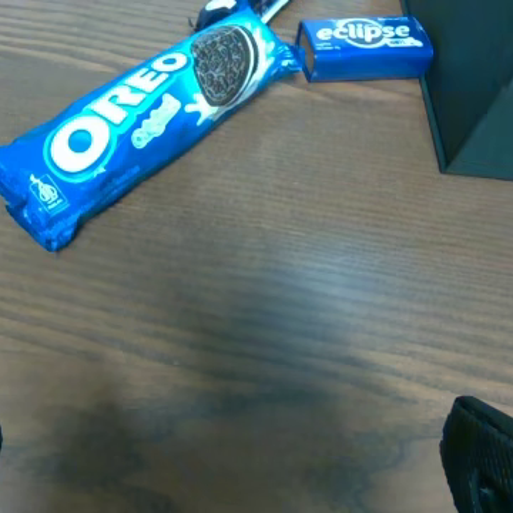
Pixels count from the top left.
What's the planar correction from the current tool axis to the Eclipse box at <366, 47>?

right 90 mm and up 63 mm

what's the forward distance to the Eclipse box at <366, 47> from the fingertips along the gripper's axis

about 234 mm

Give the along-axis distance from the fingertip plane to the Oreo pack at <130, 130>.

about 145 mm

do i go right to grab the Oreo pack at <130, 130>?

nope

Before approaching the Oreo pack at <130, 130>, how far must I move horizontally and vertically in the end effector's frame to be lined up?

left 40 mm and up 31 mm

